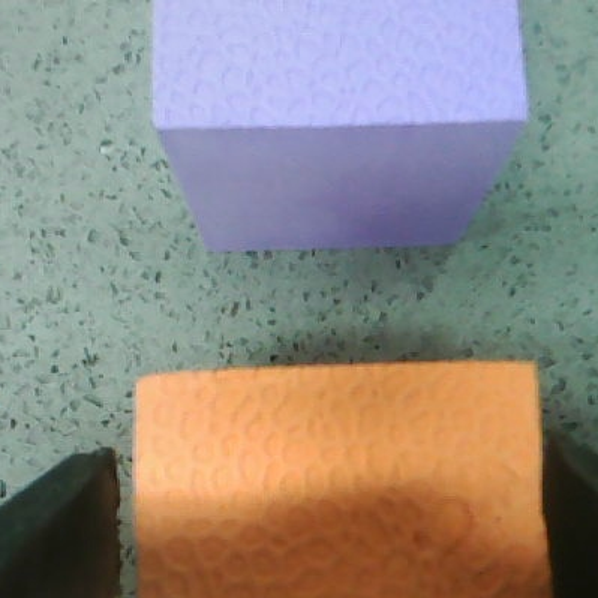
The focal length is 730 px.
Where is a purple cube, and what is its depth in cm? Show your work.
Pixel: (321, 123)
Edges: (155, 125), (522, 125)
Apparent size = 522 - 155 = 367 px
Actual size ≈ 5.9 cm
Distance from the camera = focal length × actual size / apparent size = 730 × 5.9 / 367 = 11.7 cm
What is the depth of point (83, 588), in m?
0.10
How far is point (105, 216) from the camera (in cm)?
17.8
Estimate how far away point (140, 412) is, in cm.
10.8
